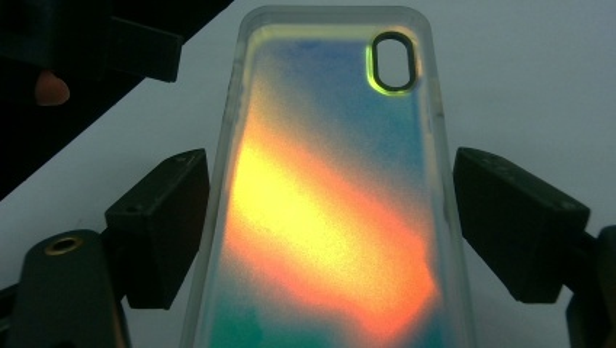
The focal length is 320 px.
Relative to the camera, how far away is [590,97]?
16.0 cm

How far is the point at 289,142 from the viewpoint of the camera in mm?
91

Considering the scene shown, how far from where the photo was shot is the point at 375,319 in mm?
71

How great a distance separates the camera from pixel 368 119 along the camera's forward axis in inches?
3.71

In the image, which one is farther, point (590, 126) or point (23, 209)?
point (23, 209)

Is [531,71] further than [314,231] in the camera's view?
Yes

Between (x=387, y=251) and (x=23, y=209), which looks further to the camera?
(x=23, y=209)

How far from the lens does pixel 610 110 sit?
0.497ft

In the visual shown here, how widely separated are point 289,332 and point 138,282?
3.6 cm

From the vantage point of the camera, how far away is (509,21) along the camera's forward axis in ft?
0.720

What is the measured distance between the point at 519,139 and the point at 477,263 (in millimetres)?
74

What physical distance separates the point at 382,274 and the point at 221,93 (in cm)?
27.6

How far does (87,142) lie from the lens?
359 mm

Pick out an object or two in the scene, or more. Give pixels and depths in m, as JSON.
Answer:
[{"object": "case", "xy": [327, 218], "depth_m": 0.083}]

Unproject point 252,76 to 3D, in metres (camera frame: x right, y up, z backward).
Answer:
(-0.018, 0.032, -0.101)

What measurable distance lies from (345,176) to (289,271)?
3.0cm

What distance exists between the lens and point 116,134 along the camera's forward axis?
1.132 ft

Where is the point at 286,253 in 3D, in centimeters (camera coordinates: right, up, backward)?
(-0.5, -1.9, -7.8)
